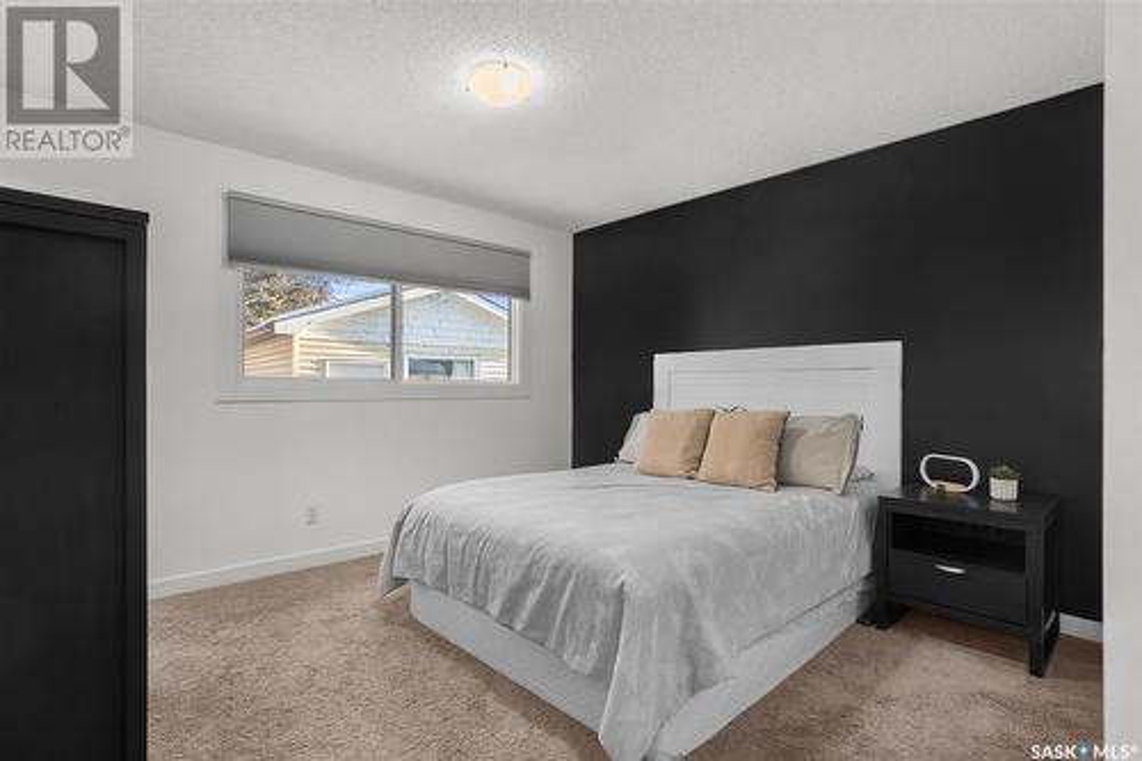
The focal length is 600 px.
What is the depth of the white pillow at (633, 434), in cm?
383.2
